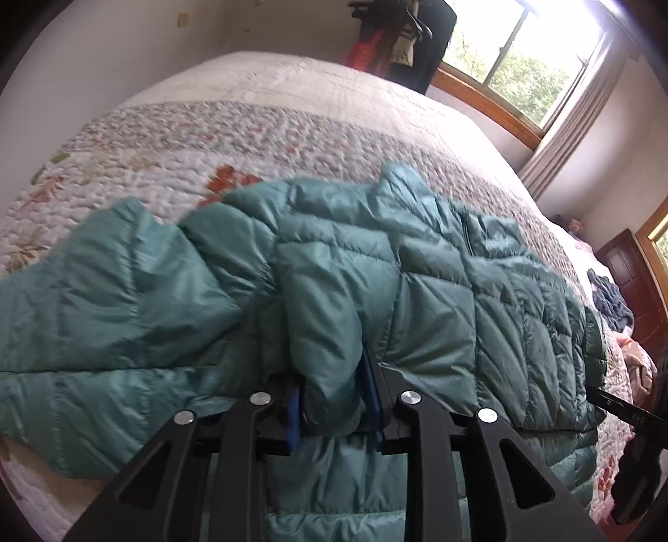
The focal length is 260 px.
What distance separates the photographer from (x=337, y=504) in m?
0.089

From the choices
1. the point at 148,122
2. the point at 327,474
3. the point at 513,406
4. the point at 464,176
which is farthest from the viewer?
the point at 464,176

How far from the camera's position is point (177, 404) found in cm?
9.2

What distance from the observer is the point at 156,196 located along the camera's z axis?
17.8cm

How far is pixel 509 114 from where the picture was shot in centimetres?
122.2

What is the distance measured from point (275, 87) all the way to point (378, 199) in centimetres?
40.2

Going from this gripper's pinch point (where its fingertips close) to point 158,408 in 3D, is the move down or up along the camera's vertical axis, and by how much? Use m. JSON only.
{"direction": "down", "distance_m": 0.022}

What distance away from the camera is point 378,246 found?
16.3 centimetres

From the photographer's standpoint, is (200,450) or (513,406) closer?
(200,450)

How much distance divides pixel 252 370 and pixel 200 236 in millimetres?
85

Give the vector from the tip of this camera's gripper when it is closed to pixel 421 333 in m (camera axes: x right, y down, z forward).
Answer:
(0.049, -0.008, 0.004)

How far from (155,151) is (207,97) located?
19.3 cm

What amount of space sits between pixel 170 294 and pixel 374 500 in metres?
0.145

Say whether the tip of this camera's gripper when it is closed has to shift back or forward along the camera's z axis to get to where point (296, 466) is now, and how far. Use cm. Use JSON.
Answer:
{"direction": "back", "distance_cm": 3.5}

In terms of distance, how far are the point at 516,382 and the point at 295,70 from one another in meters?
0.778

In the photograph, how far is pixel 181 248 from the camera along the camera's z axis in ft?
0.413

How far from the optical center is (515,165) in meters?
1.509

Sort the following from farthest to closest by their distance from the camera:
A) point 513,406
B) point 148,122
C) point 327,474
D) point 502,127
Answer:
point 502,127 > point 148,122 > point 513,406 > point 327,474

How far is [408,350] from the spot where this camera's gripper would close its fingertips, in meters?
0.041

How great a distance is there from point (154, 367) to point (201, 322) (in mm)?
34

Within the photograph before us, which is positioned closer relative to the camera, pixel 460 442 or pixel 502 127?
pixel 460 442

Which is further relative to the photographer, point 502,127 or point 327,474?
point 502,127

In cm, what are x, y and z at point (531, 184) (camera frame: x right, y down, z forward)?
(157.3, -79.2, 147.3)

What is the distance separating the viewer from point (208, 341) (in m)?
0.112

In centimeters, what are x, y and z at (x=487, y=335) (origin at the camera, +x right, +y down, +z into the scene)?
(10.0, 3.3, 14.3)

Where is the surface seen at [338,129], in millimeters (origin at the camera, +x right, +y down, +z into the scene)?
(8, -219, 317)

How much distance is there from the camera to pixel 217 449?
0.062 meters
